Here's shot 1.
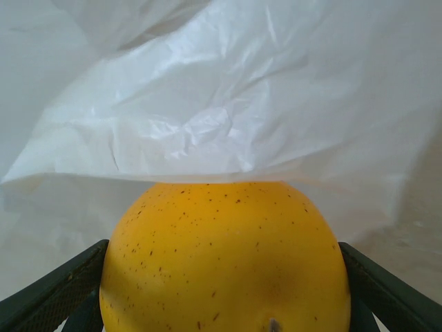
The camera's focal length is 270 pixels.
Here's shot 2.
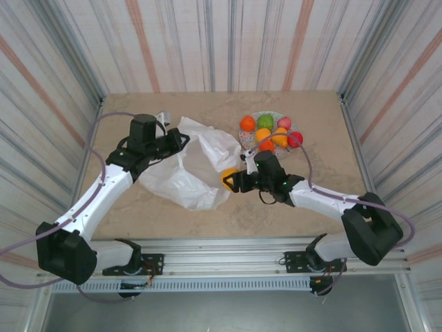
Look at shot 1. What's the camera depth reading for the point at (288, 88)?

212 mm

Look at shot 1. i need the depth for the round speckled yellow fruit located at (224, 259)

67 mm

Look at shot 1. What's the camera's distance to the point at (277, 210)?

79 mm

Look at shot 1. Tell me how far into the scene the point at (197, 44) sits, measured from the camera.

234 mm

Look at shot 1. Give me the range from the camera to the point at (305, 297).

68 mm

